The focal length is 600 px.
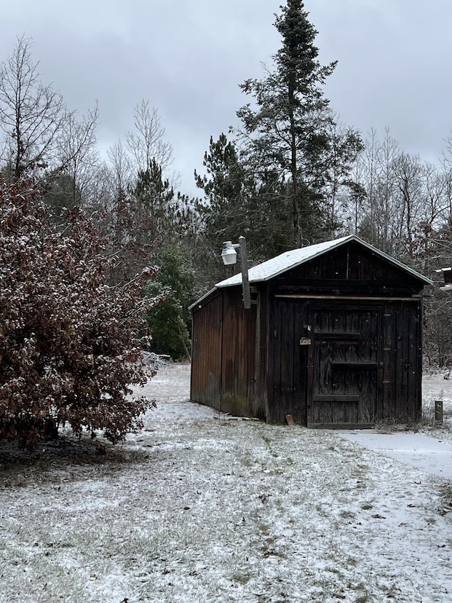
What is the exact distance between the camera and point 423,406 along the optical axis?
12.5 meters

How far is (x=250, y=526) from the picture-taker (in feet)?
16.6

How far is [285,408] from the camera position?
10.4 meters

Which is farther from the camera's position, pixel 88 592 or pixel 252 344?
pixel 252 344

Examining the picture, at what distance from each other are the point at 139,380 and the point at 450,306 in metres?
8.60

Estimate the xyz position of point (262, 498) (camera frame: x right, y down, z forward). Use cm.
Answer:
(35, 191, 582)

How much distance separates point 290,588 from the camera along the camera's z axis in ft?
12.7

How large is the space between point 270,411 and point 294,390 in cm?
55

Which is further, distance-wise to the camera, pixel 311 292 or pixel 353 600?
pixel 311 292

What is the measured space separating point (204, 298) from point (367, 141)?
22.1 m

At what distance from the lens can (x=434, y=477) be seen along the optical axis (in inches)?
263

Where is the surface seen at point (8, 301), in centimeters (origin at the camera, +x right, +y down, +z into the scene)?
(-226, 0, 624)

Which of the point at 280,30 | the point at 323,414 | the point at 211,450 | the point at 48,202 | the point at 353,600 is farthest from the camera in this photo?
the point at 280,30

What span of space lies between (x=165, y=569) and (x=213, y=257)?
79.4 ft

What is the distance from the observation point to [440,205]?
2717cm

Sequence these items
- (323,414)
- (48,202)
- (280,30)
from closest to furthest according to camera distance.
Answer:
(323,414)
(48,202)
(280,30)

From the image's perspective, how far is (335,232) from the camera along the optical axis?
25.5 metres

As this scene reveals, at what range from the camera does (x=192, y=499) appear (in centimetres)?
579

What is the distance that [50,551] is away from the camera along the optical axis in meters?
4.40

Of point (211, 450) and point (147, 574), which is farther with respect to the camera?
point (211, 450)

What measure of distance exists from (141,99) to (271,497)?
101 feet

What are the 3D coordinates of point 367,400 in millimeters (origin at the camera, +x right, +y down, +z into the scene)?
(2495, 1742, 10591)

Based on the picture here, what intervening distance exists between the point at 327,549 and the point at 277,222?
19588 mm
